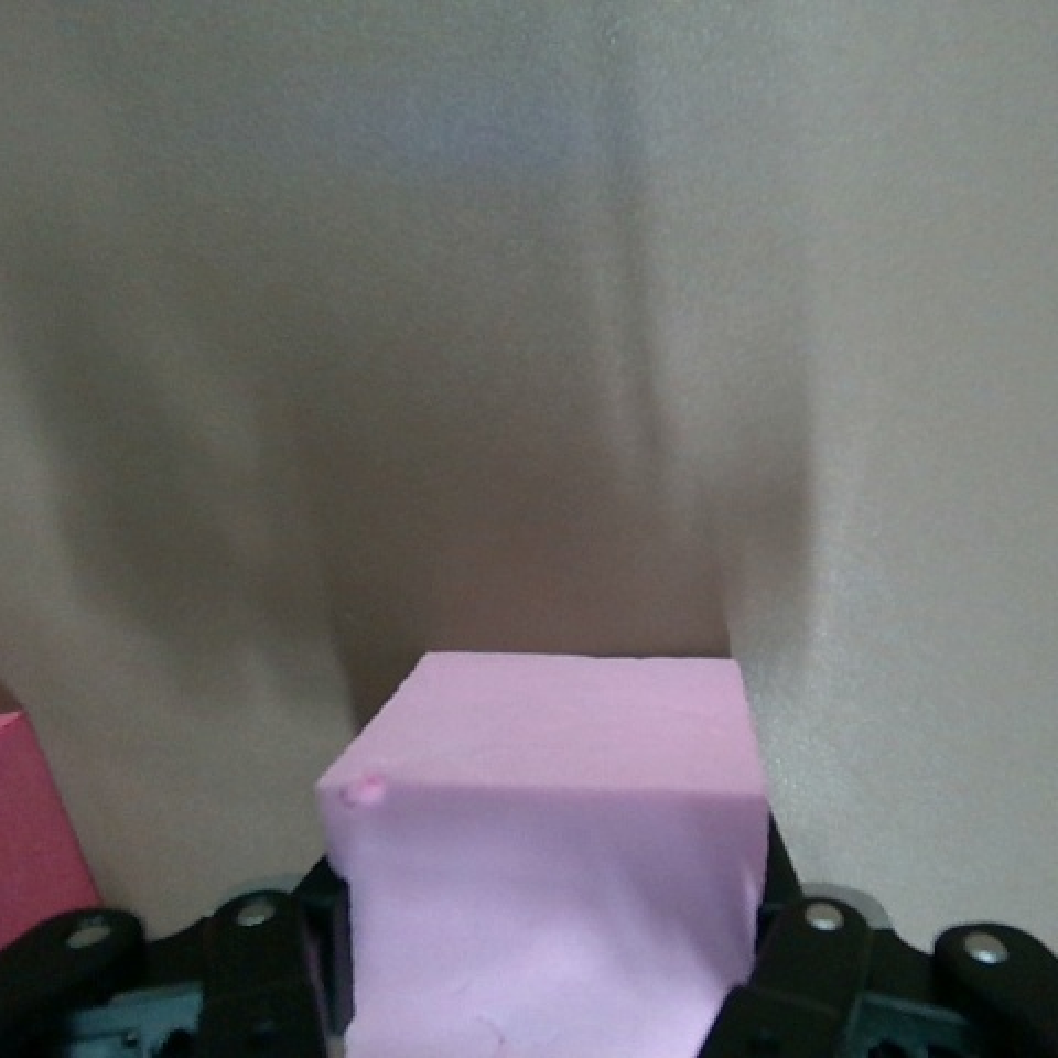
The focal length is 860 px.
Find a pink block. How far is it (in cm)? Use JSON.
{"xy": [545, 825], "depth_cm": 11.5}
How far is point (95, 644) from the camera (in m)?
0.170
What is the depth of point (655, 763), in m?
0.122
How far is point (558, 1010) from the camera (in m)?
0.120
